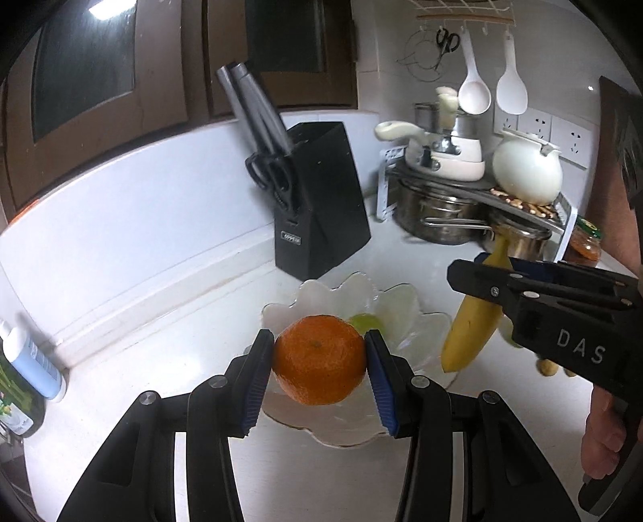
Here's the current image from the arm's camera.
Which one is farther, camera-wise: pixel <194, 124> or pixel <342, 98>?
Pixel <342, 98>.
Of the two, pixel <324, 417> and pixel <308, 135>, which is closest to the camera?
Pixel <324, 417>.
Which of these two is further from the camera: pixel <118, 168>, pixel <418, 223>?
Pixel <418, 223>.
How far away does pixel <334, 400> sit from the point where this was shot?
10.0 cm.
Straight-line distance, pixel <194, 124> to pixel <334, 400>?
41.2 cm.
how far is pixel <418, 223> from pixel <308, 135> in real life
28.8 cm.
